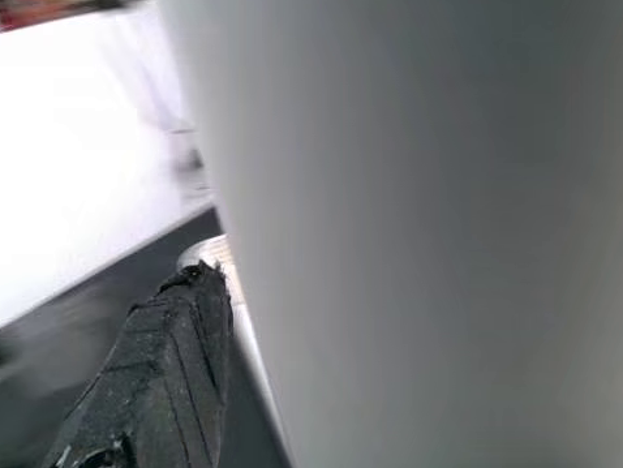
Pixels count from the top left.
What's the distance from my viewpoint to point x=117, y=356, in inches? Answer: 2.6 in.
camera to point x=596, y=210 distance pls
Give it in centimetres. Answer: 4.6 cm.
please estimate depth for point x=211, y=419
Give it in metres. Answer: 0.074 m.
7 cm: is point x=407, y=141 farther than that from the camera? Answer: No.
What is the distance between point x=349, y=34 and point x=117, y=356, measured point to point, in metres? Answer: 0.049 m.
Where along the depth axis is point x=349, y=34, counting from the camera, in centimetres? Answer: 4.0 cm.
